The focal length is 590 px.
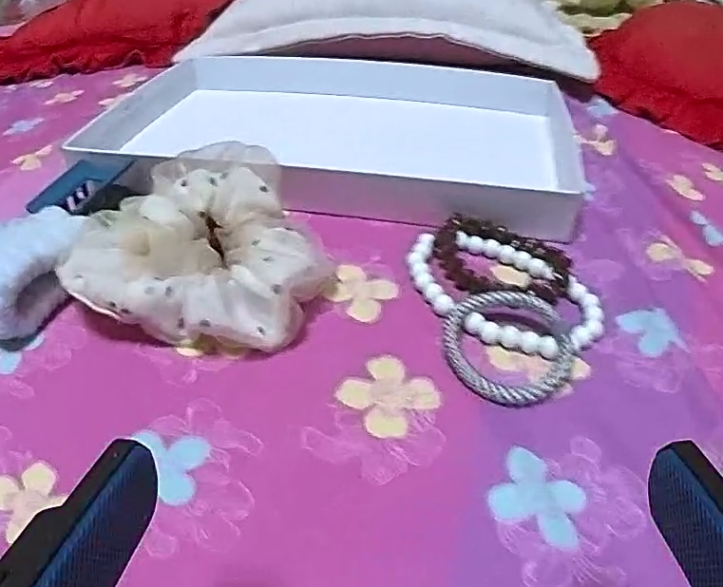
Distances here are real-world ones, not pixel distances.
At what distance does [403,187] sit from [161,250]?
0.14m

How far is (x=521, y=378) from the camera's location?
0.793ft

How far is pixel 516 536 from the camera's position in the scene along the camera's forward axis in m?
0.18

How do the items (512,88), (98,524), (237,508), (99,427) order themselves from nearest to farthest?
(98,524) → (237,508) → (99,427) → (512,88)

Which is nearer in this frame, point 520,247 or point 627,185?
point 520,247

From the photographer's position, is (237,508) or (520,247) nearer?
(237,508)

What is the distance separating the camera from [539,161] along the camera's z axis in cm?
40.5

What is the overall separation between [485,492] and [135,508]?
0.14 metres

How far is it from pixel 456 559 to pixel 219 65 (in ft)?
1.56

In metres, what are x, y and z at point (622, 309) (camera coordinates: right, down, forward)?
(0.131, 0.008, 0.274)

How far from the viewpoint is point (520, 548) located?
0.585ft

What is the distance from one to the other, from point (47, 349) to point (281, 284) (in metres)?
0.12

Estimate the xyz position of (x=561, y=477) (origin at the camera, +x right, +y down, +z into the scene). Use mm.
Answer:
(74, 69, 201)

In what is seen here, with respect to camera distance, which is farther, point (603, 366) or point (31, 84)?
point (31, 84)

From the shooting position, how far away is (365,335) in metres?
0.26

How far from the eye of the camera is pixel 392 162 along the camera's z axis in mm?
394

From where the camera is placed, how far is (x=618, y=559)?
0.17m

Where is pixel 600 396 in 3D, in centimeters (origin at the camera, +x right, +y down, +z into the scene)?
(10.1, 4.4, 23.1)

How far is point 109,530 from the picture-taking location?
0.283 ft

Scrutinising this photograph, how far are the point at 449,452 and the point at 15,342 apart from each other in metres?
0.21

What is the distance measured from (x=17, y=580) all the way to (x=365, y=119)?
43.7 centimetres

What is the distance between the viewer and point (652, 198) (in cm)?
36.4

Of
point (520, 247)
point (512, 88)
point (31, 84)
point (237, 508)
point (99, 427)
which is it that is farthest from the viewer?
point (31, 84)
